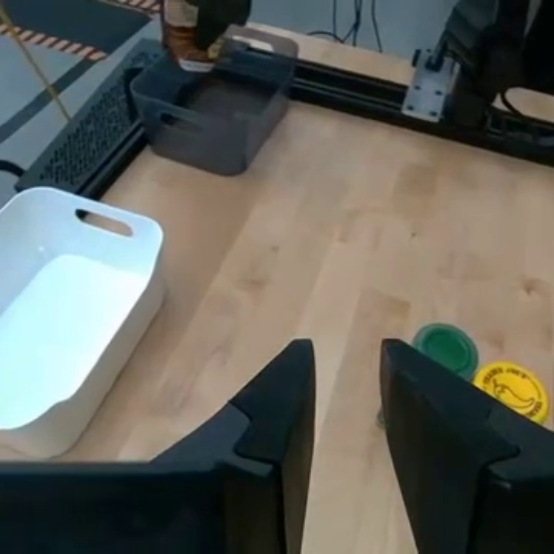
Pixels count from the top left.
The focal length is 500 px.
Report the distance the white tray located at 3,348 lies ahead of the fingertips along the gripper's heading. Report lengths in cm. 27.7
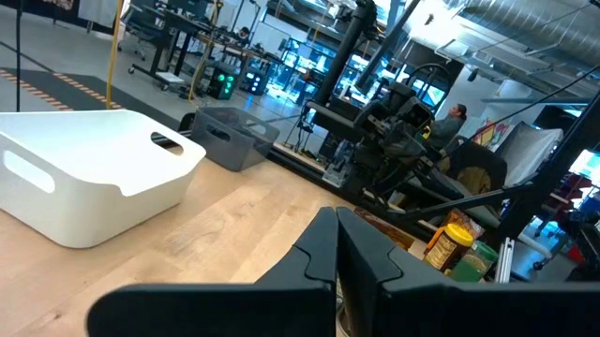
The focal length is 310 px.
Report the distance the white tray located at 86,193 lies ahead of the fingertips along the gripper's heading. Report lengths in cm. 14.1
